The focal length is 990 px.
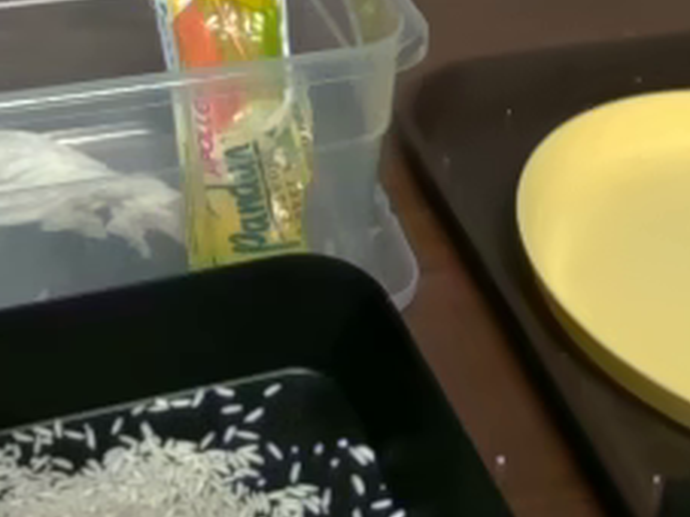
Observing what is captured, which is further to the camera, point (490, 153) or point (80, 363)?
point (490, 153)

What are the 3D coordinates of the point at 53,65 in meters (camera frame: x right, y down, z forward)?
(-0.113, -0.074, 0.367)

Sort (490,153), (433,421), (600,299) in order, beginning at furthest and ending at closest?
1. (490,153)
2. (600,299)
3. (433,421)

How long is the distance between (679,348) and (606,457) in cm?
5.7

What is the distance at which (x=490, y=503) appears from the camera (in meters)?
0.240

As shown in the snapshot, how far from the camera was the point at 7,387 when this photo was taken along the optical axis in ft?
0.915

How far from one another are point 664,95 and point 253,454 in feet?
0.736

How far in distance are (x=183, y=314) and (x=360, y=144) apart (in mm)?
73

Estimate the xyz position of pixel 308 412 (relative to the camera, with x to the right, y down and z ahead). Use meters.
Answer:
(-0.012, 0.045, 0.301)

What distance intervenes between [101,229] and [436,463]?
118 millimetres

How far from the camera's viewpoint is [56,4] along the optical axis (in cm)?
35.4

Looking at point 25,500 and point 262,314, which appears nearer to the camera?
point 25,500

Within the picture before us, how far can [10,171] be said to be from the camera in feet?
0.866

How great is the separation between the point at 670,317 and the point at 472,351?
2.61 inches

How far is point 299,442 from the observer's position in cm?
29.3

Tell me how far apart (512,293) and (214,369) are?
0.339ft

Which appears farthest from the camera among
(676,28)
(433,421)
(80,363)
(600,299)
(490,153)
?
(676,28)

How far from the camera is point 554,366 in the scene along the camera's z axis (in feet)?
1.033

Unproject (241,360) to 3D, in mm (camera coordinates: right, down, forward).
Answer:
(-32, 31, 305)

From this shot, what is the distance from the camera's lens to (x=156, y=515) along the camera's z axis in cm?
26.8

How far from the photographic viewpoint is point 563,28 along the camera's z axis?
1.639ft

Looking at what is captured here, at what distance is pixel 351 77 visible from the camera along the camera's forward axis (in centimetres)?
27.8

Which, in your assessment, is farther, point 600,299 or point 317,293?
point 600,299
